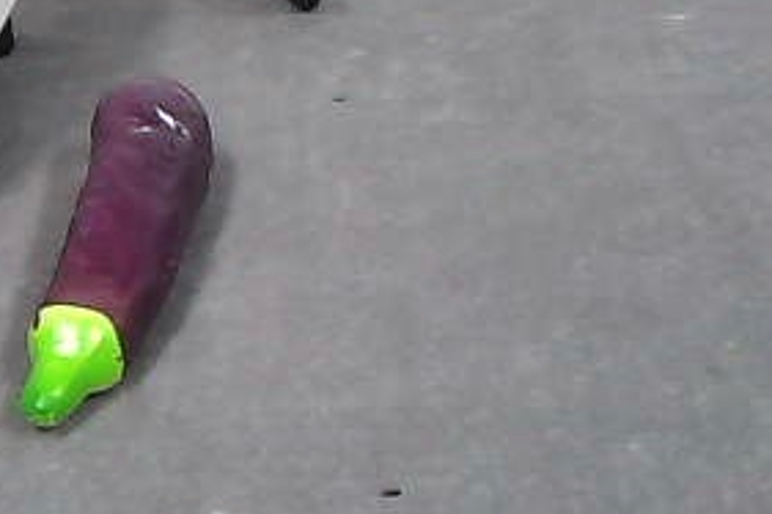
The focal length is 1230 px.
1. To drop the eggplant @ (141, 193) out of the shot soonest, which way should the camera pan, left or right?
Right
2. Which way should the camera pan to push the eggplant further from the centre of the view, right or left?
Right
